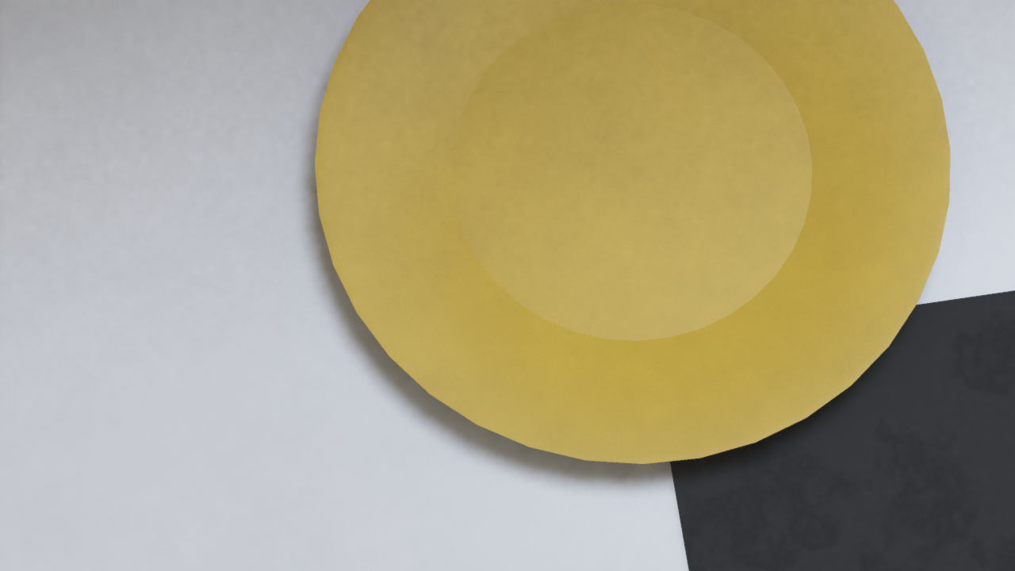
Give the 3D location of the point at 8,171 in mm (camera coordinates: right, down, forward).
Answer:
(-201, -46, 1054)

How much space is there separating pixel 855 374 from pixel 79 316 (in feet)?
0.999

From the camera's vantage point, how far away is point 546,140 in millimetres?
1049

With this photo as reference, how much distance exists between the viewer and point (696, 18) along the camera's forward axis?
1066 millimetres

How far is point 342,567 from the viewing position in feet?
3.280

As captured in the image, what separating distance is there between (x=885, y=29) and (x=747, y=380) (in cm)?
15.7

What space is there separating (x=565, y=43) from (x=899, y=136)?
0.459 ft

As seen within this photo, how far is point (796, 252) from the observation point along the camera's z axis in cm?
103.2

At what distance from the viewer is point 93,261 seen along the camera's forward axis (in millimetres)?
1041

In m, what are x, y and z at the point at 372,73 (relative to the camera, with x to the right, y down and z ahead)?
(-0.054, -0.085, 1.049)

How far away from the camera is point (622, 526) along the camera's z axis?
3.291 feet

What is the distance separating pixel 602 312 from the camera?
102.6 cm

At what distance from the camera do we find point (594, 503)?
3.301 feet

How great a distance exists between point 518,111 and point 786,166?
0.360 ft

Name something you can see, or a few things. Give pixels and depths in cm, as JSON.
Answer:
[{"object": "plate", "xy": [633, 209], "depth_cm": 103.9}]
